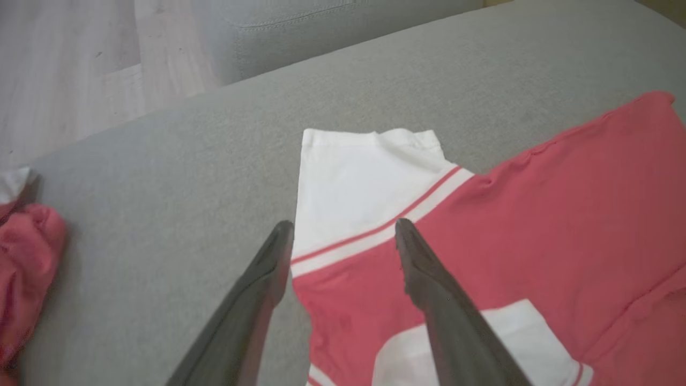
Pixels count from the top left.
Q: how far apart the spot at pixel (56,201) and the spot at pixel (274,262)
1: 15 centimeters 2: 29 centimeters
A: 2
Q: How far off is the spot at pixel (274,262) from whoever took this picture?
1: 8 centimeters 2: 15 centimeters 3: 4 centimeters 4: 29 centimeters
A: 1
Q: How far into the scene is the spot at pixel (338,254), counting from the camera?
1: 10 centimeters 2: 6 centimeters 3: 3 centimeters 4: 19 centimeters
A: 4
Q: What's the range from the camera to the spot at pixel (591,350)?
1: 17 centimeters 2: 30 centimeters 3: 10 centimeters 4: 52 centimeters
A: 1
